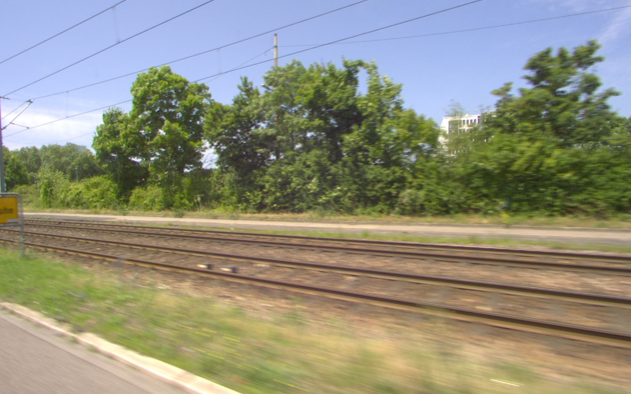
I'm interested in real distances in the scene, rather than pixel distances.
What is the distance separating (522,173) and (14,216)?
1702cm

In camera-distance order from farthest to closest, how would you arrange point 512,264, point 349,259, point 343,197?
point 343,197 > point 349,259 > point 512,264

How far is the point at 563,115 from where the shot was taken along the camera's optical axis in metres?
14.8

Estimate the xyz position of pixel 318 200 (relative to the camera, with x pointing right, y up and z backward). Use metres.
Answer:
(0.15, -0.21, -20.80)

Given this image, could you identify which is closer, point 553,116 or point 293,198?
point 553,116

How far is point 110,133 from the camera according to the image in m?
32.5

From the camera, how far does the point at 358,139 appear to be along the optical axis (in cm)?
1875

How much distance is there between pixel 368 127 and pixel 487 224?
23.4ft

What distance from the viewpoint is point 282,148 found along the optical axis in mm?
22129

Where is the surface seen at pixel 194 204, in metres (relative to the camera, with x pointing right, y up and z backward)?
(-9.39, -0.57, -27.79)

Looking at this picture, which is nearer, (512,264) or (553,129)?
(512,264)

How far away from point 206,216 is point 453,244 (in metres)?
18.3

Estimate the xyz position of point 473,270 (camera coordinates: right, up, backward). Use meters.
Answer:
(2.98, -1.35, -6.90)

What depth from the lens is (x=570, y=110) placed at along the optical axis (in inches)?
587

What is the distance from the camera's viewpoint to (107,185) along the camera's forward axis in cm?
3474

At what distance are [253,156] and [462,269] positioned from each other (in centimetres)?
1850

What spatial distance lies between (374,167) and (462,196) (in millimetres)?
4404

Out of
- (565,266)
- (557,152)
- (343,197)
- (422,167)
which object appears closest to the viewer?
(565,266)

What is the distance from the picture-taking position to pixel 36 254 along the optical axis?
29.1ft

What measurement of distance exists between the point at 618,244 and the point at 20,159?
7480 cm

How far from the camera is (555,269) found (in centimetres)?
677

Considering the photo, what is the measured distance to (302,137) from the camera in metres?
25.6

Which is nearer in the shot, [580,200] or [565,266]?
[565,266]
